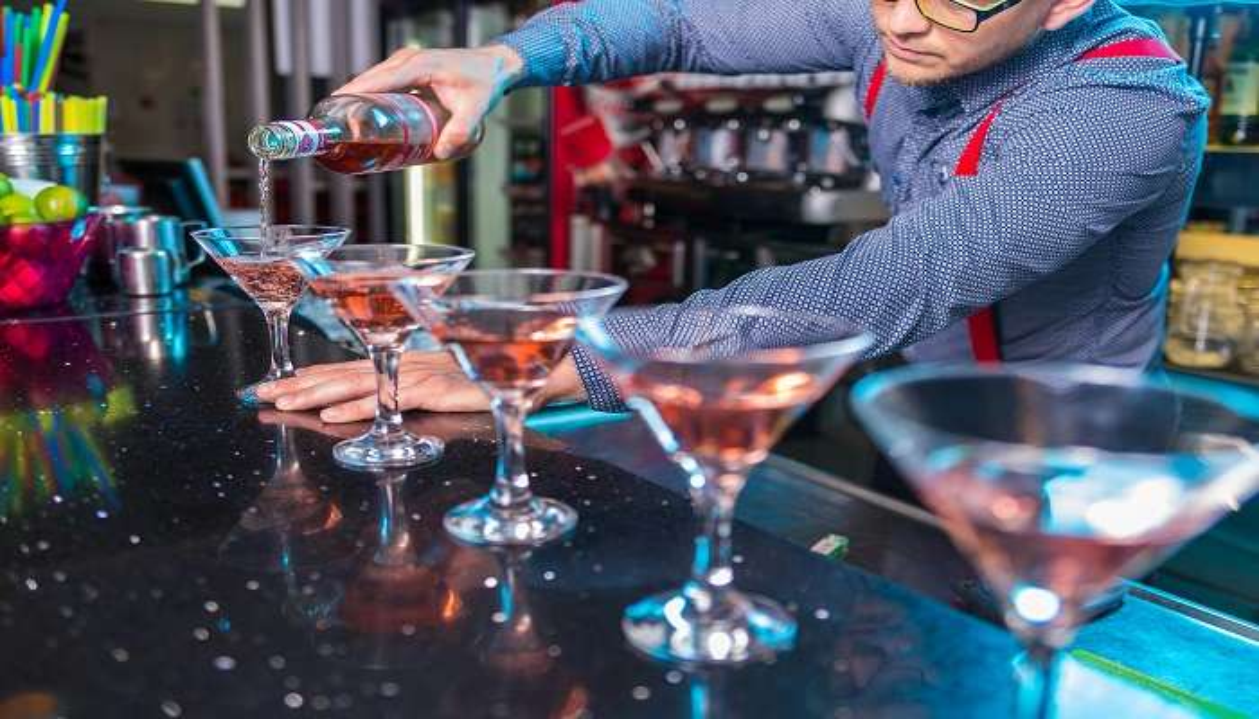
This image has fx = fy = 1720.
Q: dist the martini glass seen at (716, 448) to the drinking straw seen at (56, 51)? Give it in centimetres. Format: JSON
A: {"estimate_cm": 117.7}
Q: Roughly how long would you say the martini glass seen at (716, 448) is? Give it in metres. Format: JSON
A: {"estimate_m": 0.203}
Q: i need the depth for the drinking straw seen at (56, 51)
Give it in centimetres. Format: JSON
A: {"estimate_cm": 185.9}
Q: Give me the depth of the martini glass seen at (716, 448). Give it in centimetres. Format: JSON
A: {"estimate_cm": 96.8}
